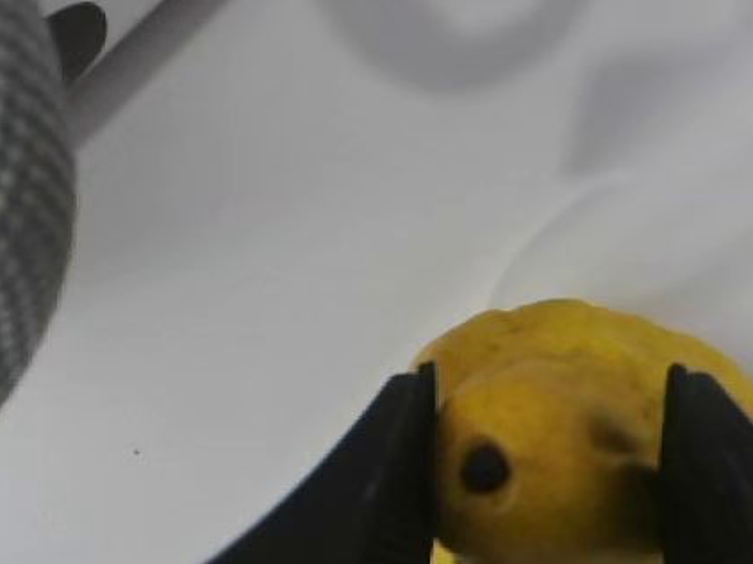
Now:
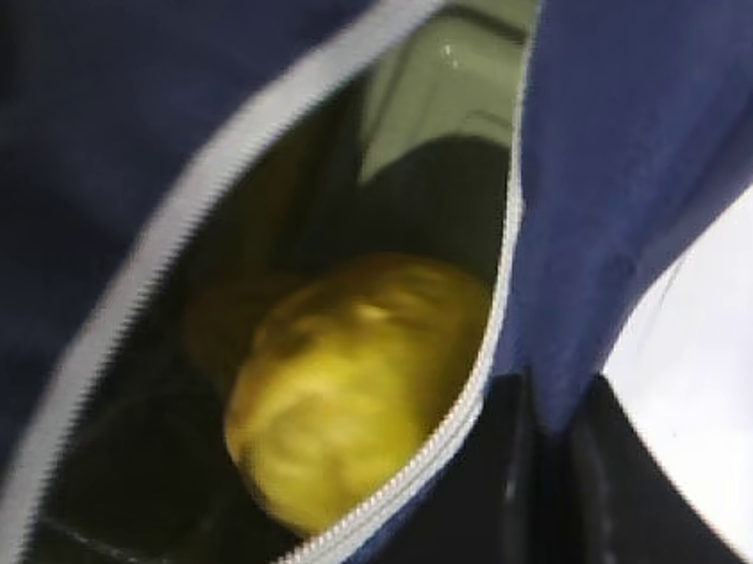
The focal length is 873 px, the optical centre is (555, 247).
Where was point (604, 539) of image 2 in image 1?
on the gripper
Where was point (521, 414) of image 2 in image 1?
on the gripper
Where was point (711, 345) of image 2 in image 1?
out of view
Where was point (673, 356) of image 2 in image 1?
out of view
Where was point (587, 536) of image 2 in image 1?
on the gripper
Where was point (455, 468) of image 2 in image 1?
on the gripper
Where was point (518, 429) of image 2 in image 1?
on the gripper
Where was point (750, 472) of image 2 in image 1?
out of view
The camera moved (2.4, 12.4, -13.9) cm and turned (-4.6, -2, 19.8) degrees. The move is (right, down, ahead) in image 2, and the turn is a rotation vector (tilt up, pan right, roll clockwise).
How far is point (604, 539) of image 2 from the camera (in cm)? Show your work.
Match in image 1: it moves with the camera, so can't triangulate
Estimated depth ≈ 7.9 cm
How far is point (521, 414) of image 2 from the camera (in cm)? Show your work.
Match in image 1: it moves with the camera, so can't triangulate
Estimated depth ≈ 10.3 cm
